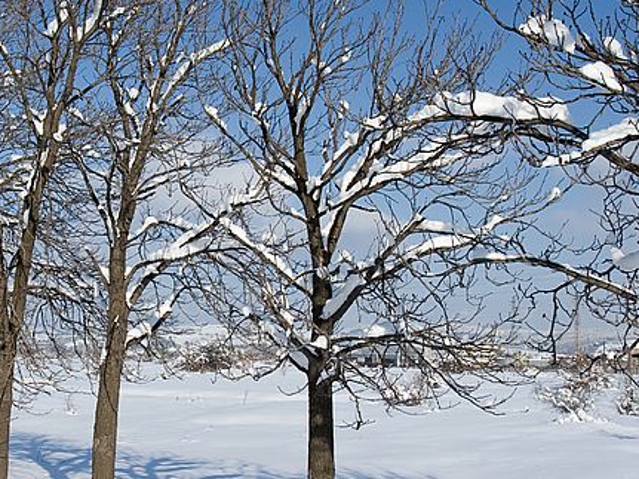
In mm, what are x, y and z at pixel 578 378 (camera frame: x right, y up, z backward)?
(2267, -1240, -7994)

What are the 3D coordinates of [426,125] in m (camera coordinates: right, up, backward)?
(0.99, 1.08, -8.48)

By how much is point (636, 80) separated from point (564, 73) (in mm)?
698

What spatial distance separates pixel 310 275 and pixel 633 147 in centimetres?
465

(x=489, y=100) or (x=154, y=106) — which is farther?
(x=154, y=106)

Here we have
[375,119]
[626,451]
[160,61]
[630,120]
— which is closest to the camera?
[630,120]

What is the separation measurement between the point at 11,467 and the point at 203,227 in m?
7.50

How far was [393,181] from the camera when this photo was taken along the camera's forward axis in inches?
437

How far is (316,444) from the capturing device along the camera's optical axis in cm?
1080

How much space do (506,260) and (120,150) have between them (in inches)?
271

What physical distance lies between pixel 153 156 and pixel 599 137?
839cm

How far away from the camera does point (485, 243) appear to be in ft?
28.3

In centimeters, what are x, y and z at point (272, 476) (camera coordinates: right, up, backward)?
(-105, -525, -1900)

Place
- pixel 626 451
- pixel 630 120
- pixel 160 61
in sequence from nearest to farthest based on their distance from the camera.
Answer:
pixel 630 120
pixel 160 61
pixel 626 451

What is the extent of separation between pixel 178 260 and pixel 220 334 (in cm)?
126

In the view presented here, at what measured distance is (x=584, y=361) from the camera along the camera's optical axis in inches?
305

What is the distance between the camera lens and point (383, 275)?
966 centimetres

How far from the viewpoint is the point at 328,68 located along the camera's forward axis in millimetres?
11555

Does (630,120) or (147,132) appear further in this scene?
(147,132)

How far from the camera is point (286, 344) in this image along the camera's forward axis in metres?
10.3

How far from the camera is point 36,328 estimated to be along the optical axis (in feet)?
40.6

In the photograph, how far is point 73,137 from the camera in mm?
11122

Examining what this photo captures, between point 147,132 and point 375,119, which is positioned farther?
point 147,132
